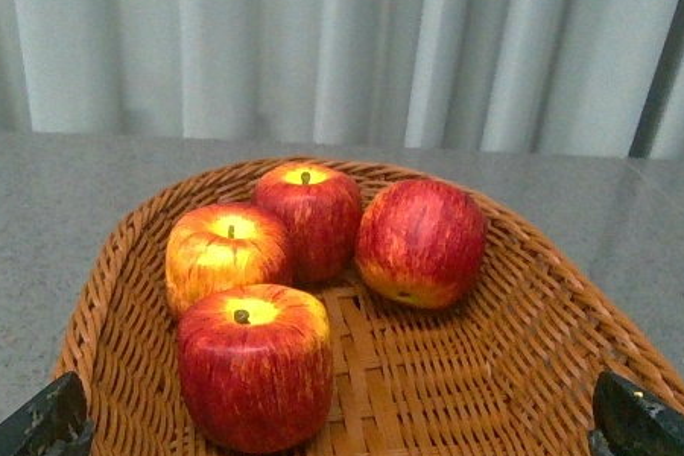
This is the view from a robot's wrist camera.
Is the apple at (253, 342) left or right of the gripper, and by how much, in mm? Format: JSON Positive means right. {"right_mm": -17}
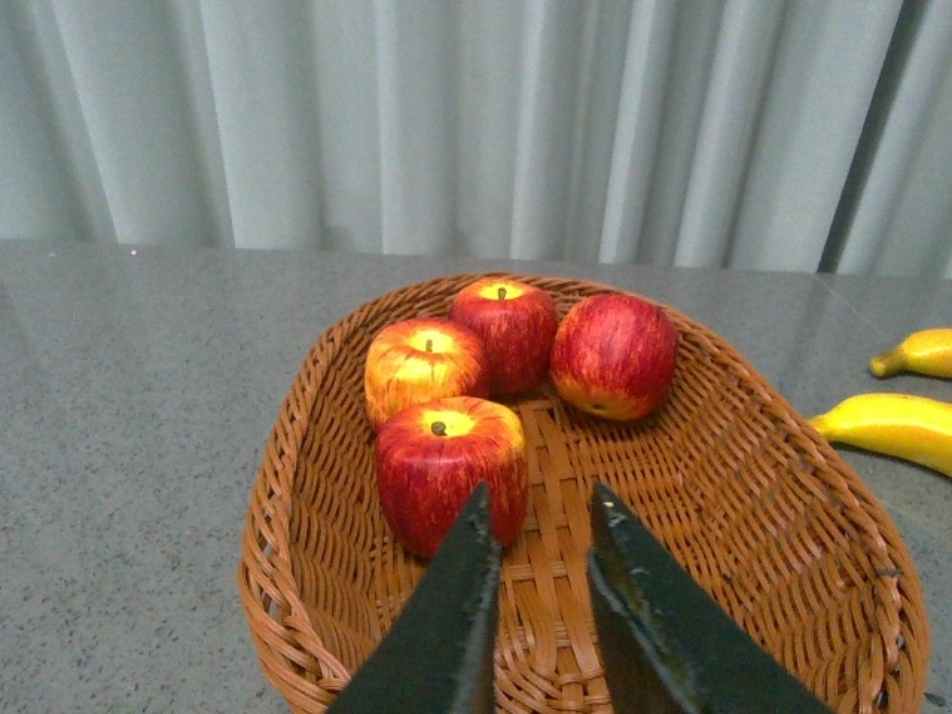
Is the apple at (444, 445) left or right of the gripper, and by how much, in mm? Format: JSON Use signs: + is right. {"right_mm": -21}
